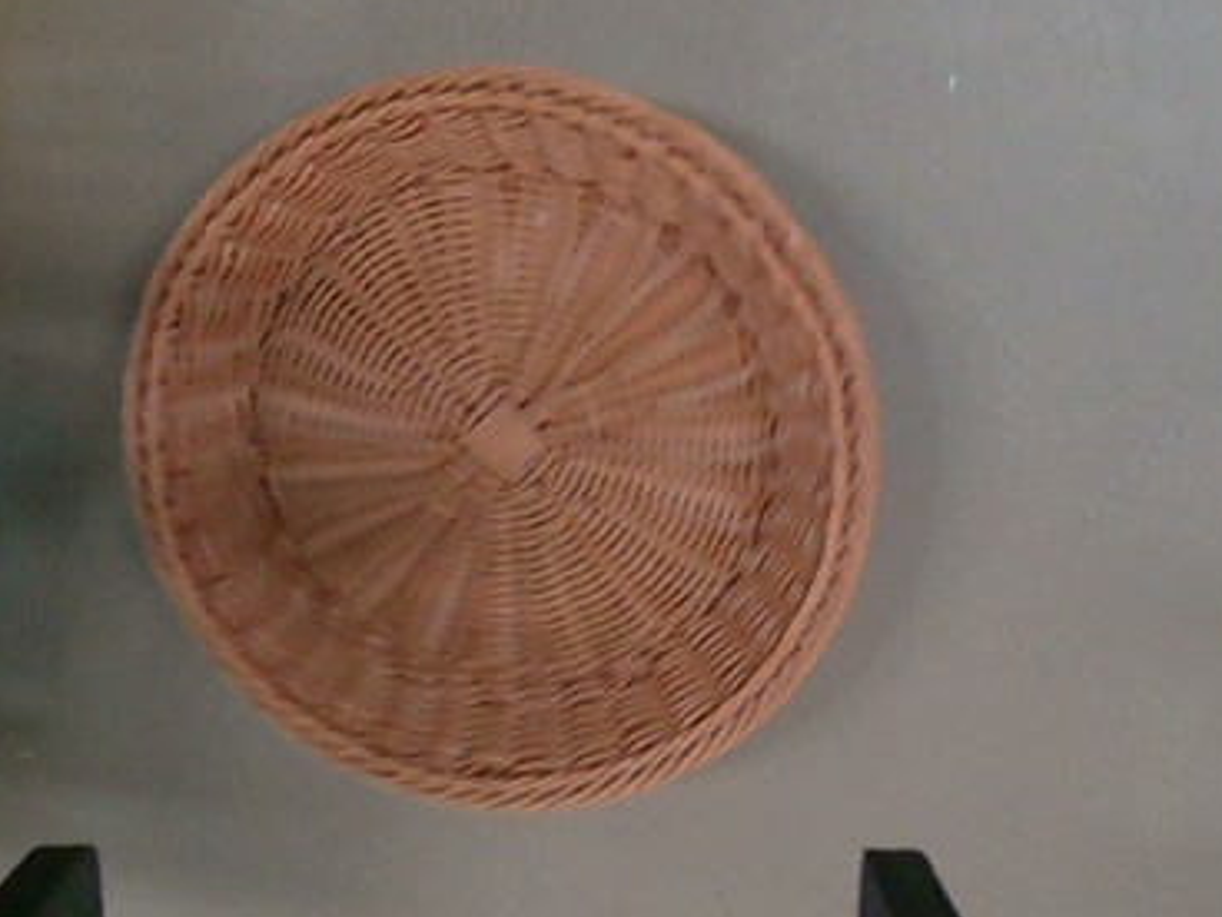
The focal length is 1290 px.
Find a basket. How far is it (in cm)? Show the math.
Position in the image: (506, 453)
Edge pixels: (127, 438), (874, 438)
Size in pixels = 874 - 127 = 747 px
Actual size ≈ 29.0 cm
Depth = focal length · actual size / size in pixels = 1290 · 29.0 / 747 = 50.1 cm
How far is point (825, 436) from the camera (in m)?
0.48
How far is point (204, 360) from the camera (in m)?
0.52
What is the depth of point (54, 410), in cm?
57.3
